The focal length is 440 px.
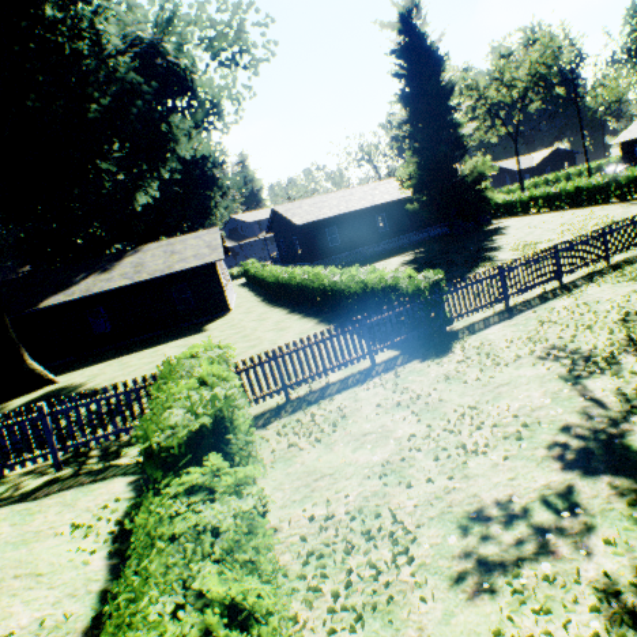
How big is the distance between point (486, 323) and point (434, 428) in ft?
19.0

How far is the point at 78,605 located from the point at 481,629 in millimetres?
4708

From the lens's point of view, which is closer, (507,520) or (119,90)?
(507,520)

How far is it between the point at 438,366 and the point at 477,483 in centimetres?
460

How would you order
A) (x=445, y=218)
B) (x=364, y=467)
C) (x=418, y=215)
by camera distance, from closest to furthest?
(x=364, y=467) < (x=418, y=215) < (x=445, y=218)

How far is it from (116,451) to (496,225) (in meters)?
35.1

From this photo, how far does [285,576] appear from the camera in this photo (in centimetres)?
575

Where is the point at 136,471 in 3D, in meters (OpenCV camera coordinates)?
(-3.64, 3.07, 9.63)

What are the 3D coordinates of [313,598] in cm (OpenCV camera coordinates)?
(-2, 315, 524)

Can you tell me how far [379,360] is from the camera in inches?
485

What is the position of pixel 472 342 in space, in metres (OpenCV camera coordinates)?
(4.20, 0.61, 11.44)

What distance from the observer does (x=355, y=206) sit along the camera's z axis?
37.7 meters

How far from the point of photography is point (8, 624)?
18.2ft

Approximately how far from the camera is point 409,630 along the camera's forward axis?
4.50m

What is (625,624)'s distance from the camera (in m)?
3.80

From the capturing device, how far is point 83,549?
6862 mm

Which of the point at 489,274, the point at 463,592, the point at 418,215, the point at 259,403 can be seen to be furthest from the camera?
the point at 418,215

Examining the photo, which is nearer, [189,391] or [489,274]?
[189,391]

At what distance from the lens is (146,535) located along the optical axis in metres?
4.69

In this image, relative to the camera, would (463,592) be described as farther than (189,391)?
No

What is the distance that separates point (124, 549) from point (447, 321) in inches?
369

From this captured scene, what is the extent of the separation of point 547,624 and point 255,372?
8.18 meters

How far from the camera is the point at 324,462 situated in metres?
8.04
